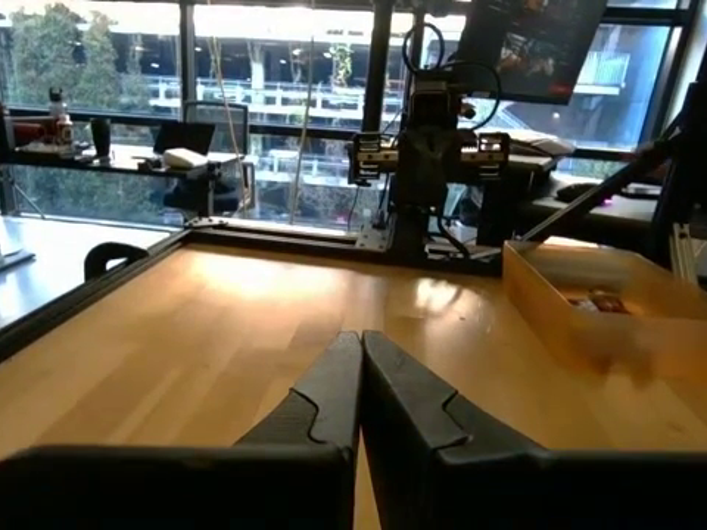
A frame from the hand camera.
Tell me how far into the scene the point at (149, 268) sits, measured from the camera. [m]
About 0.648m.
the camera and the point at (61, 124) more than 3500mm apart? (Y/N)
N.
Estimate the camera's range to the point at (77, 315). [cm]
About 50.0cm.
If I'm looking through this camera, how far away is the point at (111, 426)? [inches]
About 13.5in.
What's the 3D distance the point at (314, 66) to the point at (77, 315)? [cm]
About 309.9cm.
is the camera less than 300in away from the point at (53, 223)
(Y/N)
Y.
